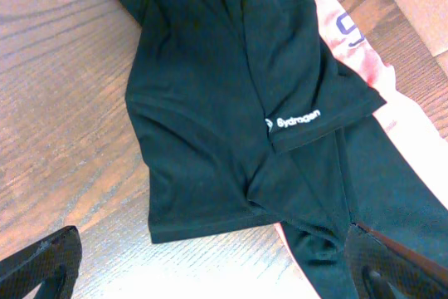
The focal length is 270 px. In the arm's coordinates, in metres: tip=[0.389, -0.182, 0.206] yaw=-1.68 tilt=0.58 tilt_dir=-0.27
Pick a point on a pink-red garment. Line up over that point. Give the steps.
Pink-red garment: pixel (440, 167)
Spot straight below the gripper: (192, 206)
Offset right in the image ≈ 0.309 m
Offset up in the image ≈ 0.046 m
Image right, in the arm's axes = (cos(yaw), sin(yaw)) = (cos(-1.68), sin(-1.68)) = (-0.109, -0.994)
Image up, in the arm's axes = (-sin(yaw), cos(yaw)) = (0.994, -0.109)
Move = offset right * image right + offset up * image up = 0.309 * (-0.109, -0.994) + 0.046 * (0.994, -0.109) = (0.012, -0.312) m
New position = tip + move = (0.389, -0.182) + (0.012, -0.312) = (0.401, -0.494) m
Length of the move = sqrt(0.012^2 + (-0.312)^2) = 0.312 m
Lined up to begin with (within 0.02 m)? 0.312 >= 0.02, so no
